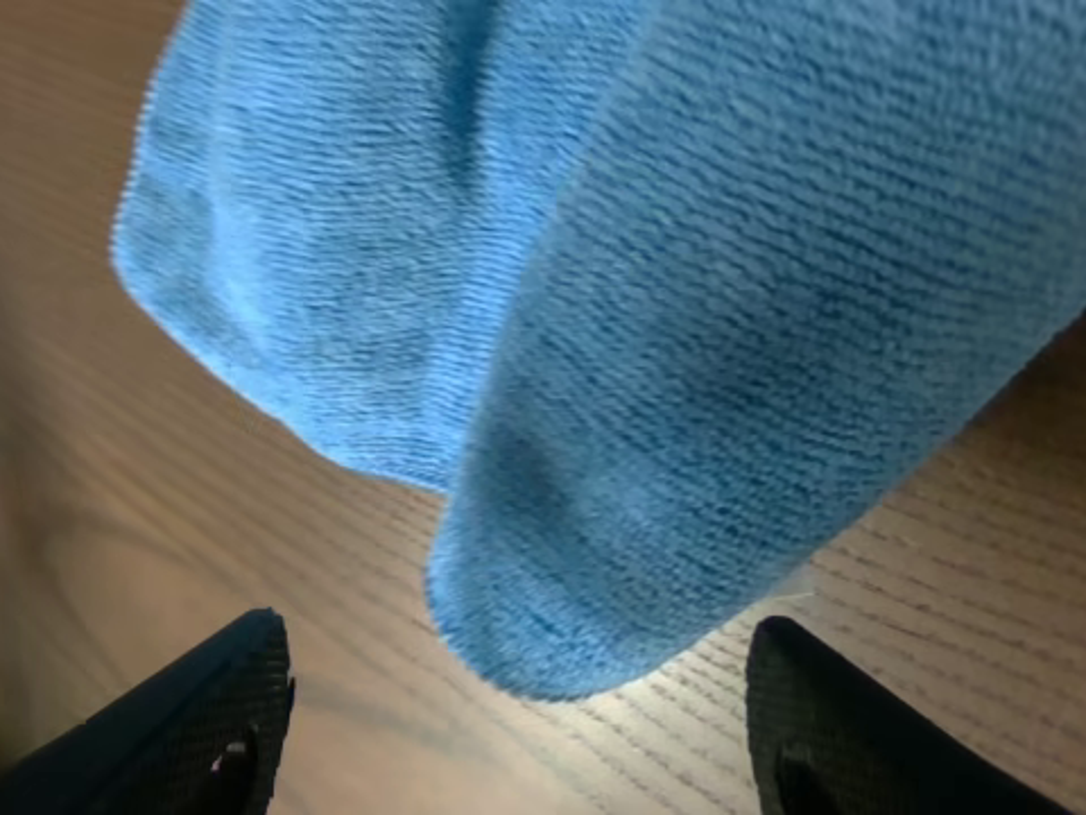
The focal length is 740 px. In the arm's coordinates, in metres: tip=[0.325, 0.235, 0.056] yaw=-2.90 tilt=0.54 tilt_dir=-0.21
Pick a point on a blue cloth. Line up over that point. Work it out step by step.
Blue cloth: at (623, 259)
Going straight down, the gripper lands at: (556, 629)
Gap right in the picture: about 0.007 m
Gap up in the picture: about 0.052 m
Picture right, in the arm's axes = (cos(yaw), sin(yaw)) = (cos(-2.90), sin(-2.90)) = (-0.971, -0.239)
Picture up, in the arm's axes = (-sin(yaw), cos(yaw)) = (0.239, -0.971)
Move = gap right * picture right + gap up * picture up = 0.007 * (-0.971, -0.239) + 0.052 * (0.239, -0.971) = (0.006, -0.052) m
Goal = tip + move = (0.325, 0.235) + (0.006, -0.052) = (0.331, 0.183) m
Distance to move = sqrt(0.006^2 + (-0.052)^2) = 0.052 m
Already lined up (within 0.02 m)? 0.052 >= 0.02, so no
